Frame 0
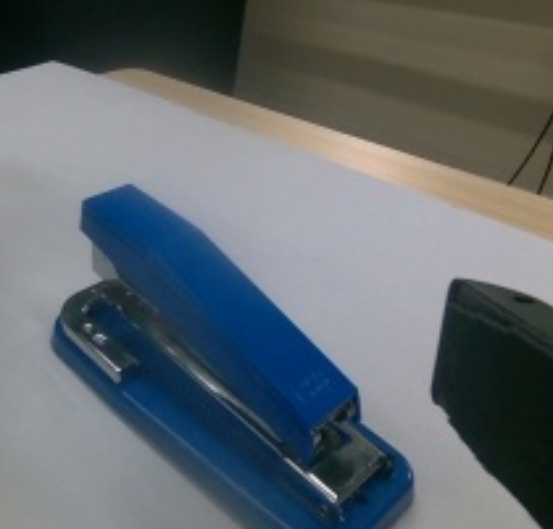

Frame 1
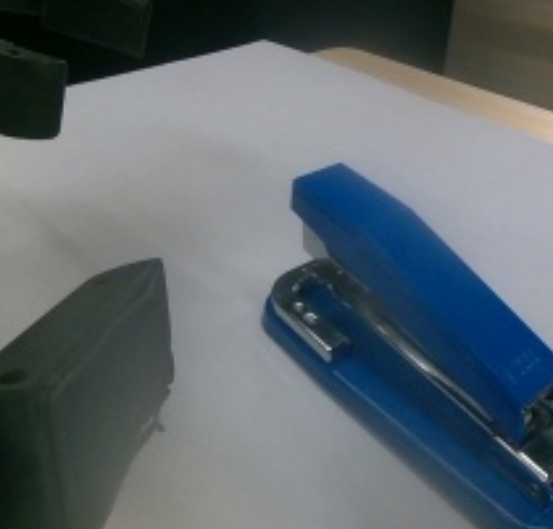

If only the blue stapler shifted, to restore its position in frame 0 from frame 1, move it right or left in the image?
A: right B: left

B: left

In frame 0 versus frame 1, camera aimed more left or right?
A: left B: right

B: right

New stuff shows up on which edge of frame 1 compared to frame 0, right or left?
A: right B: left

B: left

